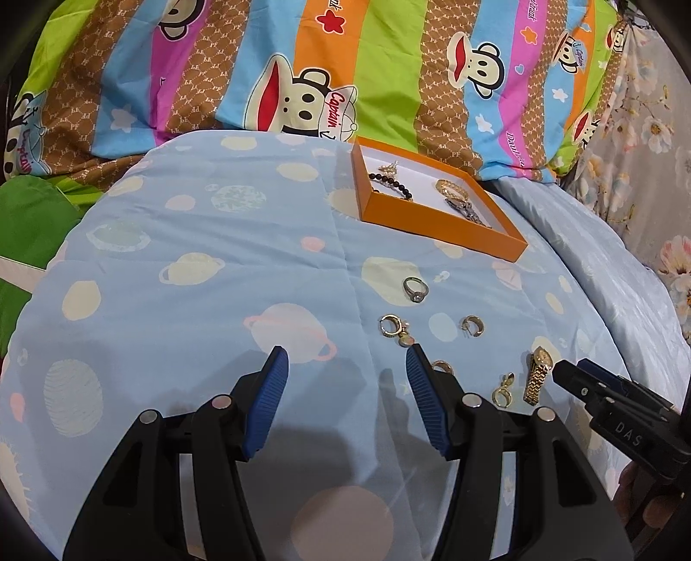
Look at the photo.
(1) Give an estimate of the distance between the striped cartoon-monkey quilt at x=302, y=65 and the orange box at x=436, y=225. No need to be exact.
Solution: About 16 in.
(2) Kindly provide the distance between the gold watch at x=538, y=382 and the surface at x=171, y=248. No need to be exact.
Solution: Approximately 12 in.
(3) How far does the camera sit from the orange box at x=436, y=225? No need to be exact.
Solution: Close to 10 in.
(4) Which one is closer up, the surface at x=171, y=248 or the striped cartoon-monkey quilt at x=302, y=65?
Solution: The surface at x=171, y=248 sits closer.
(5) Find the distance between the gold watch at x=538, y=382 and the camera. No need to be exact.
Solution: The camera is 6 in from the gold watch at x=538, y=382.
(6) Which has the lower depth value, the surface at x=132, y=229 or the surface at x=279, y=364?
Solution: The surface at x=279, y=364 is in front.
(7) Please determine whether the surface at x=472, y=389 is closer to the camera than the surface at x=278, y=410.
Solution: No
